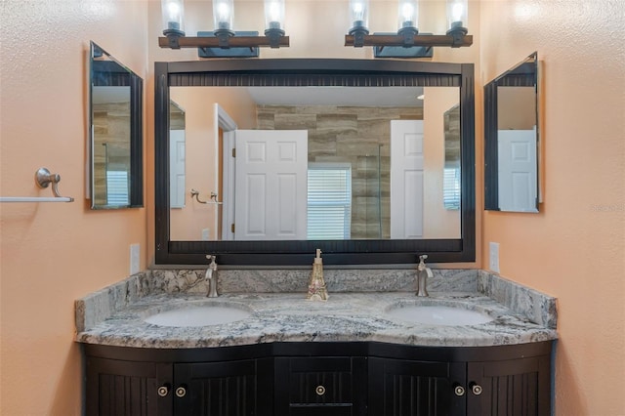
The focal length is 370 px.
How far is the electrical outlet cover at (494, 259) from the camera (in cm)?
166.4
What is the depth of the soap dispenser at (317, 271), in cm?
163.2
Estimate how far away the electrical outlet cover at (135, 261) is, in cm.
163.2
